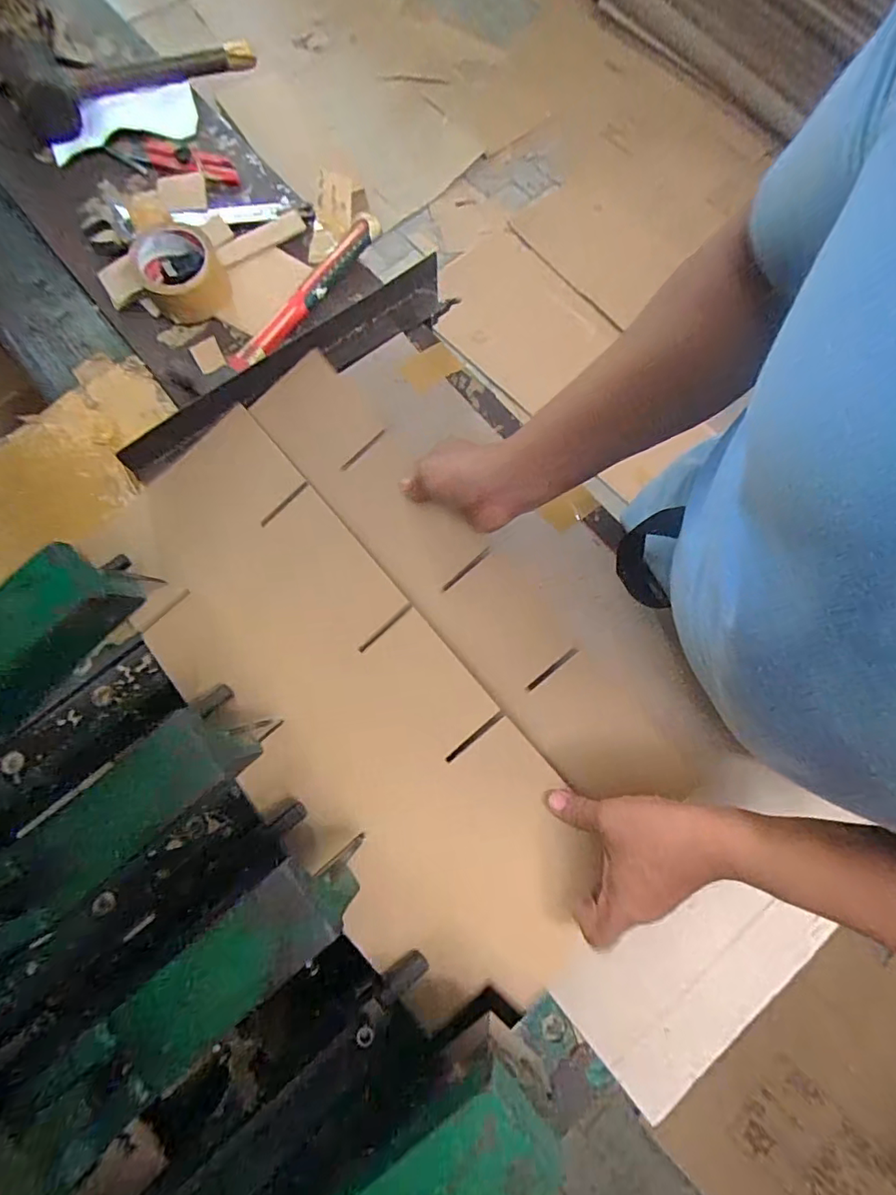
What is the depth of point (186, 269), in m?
0.597
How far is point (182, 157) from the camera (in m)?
0.697
